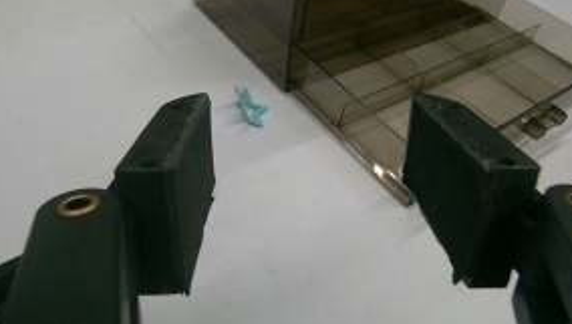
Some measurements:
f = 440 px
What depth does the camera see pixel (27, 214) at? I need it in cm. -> ~21.6 cm
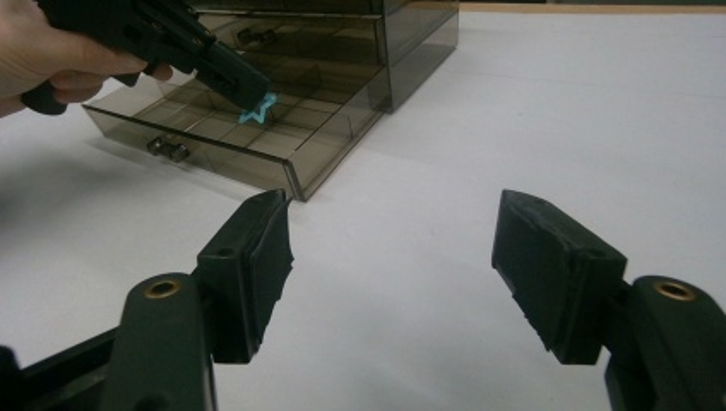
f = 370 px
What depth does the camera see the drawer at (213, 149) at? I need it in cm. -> ~23.5 cm
